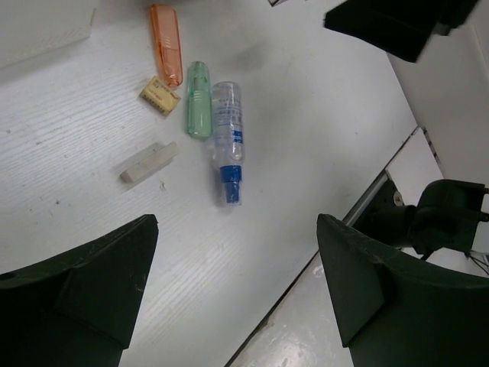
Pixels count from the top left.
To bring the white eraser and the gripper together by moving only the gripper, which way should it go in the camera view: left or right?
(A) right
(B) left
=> (B)
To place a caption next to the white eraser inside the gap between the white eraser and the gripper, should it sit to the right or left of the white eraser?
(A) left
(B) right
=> (B)
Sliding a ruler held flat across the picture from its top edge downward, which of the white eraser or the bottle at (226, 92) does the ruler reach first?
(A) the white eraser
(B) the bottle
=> (B)
